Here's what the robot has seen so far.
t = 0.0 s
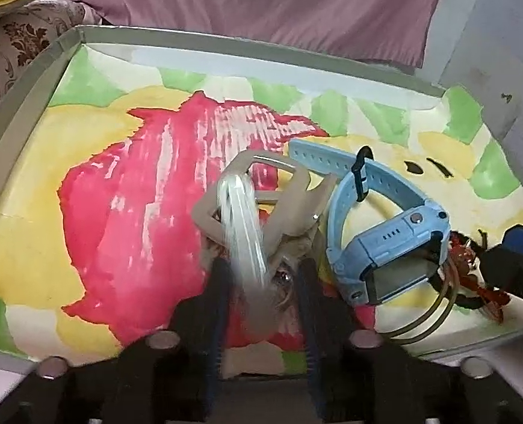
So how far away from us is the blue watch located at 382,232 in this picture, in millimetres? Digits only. 140
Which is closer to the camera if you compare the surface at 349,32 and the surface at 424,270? surface at 424,270
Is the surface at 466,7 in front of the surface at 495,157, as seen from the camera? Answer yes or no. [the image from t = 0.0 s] No.
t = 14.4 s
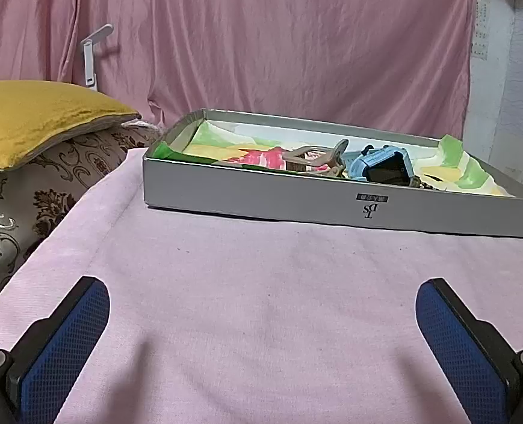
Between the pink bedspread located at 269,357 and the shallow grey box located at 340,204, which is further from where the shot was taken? shallow grey box
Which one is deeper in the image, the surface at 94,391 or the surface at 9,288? surface at 9,288
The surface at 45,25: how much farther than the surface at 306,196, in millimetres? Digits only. 962
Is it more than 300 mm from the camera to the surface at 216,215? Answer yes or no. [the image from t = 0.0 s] No.
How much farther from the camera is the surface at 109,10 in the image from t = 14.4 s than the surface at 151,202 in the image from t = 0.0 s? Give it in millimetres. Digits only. 1062
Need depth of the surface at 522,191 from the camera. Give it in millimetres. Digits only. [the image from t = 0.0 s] 240
